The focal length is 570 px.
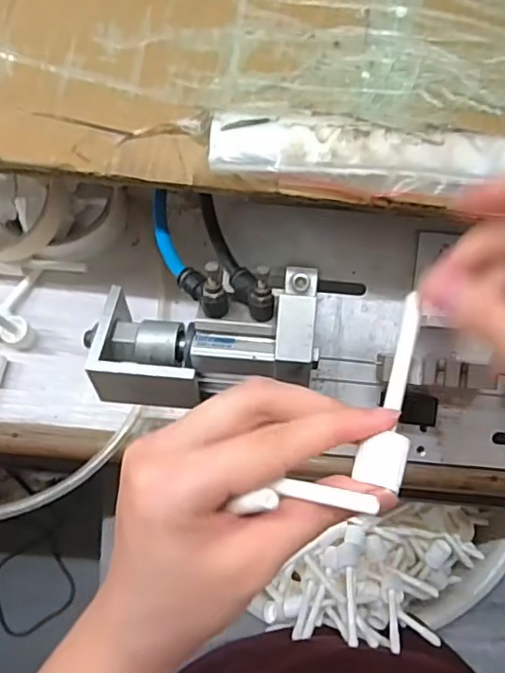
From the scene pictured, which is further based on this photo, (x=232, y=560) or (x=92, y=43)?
(x=92, y=43)

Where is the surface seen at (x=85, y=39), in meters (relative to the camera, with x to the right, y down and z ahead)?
(-0.089, -0.161, 0.331)

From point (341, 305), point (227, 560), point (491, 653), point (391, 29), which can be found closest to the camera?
point (227, 560)

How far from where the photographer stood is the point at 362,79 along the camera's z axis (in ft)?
1.004

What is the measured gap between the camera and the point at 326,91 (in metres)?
0.306

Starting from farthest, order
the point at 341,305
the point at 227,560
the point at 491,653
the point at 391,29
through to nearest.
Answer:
the point at 491,653
the point at 341,305
the point at 391,29
the point at 227,560

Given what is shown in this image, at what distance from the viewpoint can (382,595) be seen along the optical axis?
46.7cm

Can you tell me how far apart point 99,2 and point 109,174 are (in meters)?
0.106

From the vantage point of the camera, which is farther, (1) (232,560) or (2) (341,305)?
(2) (341,305)

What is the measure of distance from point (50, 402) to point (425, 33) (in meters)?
0.336

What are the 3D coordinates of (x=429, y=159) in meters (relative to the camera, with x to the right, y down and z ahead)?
(0.087, -0.086, 0.276)

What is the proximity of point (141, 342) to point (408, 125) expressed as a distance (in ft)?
0.620

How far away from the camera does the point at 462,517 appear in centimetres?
54.1

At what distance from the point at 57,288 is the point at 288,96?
9.14 inches

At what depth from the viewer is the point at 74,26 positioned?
33.4 centimetres

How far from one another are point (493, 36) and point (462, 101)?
0.048 meters

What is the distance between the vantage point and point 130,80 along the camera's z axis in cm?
32.1

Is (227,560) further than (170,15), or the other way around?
(170,15)

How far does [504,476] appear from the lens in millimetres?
367

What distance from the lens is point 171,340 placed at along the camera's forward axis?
34.0 centimetres

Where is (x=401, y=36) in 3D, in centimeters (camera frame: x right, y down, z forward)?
(8.2, -16.2, 31.3)

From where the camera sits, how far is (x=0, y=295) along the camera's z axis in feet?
1.429

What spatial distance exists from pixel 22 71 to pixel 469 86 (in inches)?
9.46
